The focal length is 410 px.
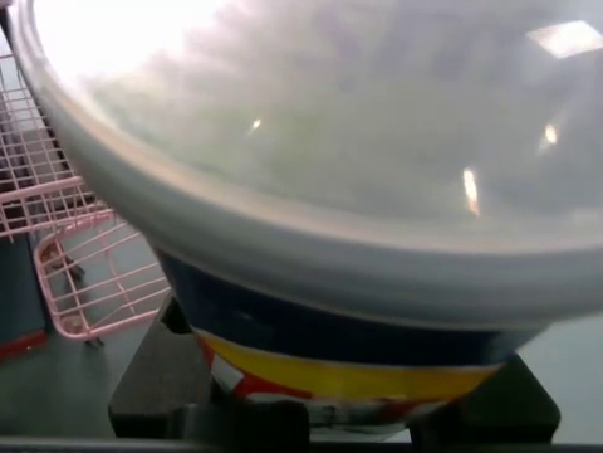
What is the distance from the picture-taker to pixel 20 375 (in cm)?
96.3

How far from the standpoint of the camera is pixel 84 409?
0.97 m

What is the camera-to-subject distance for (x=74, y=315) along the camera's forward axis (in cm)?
96.6

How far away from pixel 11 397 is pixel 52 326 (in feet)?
0.63

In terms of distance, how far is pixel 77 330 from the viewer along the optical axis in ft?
3.11

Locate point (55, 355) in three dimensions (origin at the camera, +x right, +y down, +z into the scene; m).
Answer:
(-0.624, 0.327, 1.002)

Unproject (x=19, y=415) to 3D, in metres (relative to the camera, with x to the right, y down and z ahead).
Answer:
(-0.672, 0.450, 0.932)

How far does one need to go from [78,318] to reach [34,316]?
0.317 ft

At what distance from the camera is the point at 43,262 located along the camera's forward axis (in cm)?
98.5

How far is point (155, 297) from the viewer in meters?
1.07

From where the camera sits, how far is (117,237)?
1.13 metres

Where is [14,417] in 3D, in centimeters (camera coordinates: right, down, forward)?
(-68.1, 45.2, 92.9)

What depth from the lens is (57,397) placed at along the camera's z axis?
971 mm

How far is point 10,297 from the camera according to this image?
3.051 feet

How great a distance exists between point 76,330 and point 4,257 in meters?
0.26

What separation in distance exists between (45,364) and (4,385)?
0.315 feet
